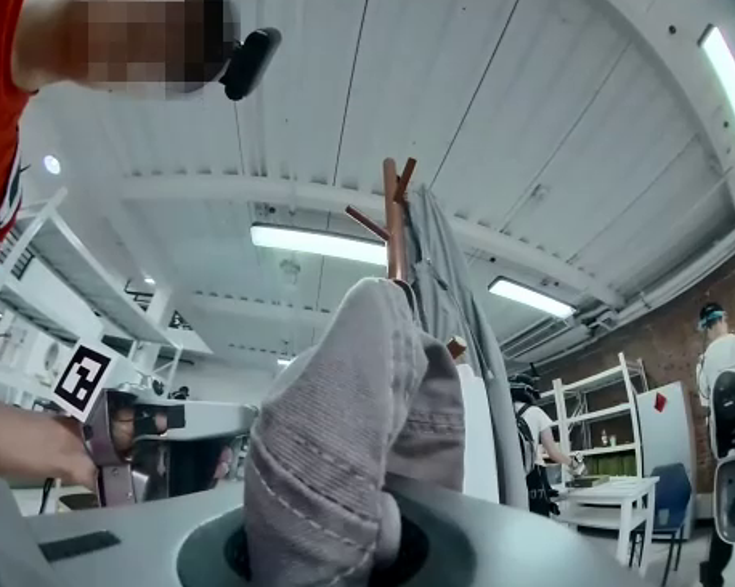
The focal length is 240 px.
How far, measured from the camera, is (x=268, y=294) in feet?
10.349

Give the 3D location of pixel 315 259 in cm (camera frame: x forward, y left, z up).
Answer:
(259.7, 55.7, 38.2)

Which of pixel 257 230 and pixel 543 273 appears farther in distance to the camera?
pixel 543 273

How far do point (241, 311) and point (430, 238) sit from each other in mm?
3447

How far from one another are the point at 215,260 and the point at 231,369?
2826mm

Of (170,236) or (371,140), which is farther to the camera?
(170,236)

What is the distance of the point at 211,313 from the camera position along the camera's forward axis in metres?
3.432

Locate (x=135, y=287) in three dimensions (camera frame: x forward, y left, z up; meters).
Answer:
(3.288, 4.152, 0.271)

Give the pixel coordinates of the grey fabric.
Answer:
(347, 441)

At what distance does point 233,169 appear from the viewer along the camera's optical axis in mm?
1741

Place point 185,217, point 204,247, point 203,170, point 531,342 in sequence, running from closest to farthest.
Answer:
point 203,170, point 185,217, point 204,247, point 531,342

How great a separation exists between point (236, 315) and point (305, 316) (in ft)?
3.739

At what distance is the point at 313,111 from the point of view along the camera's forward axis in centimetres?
143.9

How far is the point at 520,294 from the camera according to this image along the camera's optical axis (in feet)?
7.483

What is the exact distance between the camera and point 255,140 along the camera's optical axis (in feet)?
5.180

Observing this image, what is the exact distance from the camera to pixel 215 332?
3.913m

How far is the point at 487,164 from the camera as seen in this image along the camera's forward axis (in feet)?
5.522

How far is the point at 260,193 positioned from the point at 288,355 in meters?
3.368
